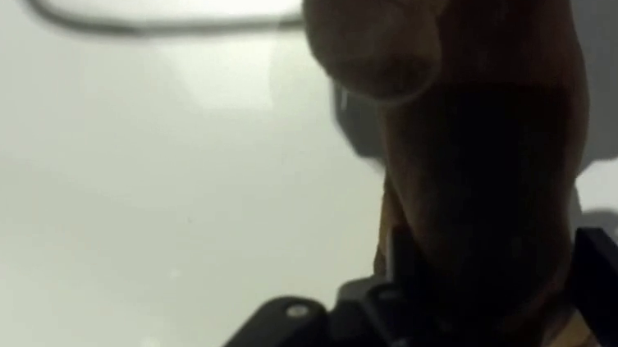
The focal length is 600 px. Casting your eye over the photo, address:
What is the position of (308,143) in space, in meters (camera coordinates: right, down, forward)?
(0.000, -0.011, 0.214)

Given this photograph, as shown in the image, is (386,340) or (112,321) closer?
(386,340)

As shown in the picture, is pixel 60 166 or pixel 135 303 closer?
pixel 60 166

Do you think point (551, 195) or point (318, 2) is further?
point (551, 195)

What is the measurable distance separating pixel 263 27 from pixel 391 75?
0.351ft

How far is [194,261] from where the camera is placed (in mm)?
241

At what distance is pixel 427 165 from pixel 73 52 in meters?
0.134

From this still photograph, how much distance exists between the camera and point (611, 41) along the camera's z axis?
7.41 inches

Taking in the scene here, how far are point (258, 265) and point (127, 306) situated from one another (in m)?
0.057

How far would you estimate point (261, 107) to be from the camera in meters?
0.210

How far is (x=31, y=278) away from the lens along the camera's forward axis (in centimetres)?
25.1

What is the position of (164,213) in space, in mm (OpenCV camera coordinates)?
(-53, 15, 232)

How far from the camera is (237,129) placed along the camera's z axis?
21.5 centimetres

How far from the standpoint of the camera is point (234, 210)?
229 millimetres

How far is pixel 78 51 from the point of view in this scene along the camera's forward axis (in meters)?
0.207

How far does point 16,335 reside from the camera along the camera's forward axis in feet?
0.869

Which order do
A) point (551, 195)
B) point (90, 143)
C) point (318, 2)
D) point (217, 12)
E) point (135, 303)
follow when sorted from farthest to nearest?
point (135, 303)
point (90, 143)
point (217, 12)
point (551, 195)
point (318, 2)

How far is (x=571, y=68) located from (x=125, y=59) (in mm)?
144

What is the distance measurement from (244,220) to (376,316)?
120mm

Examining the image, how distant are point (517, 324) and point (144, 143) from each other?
0.144m

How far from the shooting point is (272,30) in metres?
0.198

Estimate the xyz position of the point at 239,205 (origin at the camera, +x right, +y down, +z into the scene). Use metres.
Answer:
(-0.025, 0.012, 0.228)

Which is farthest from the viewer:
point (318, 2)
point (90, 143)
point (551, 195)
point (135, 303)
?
point (135, 303)
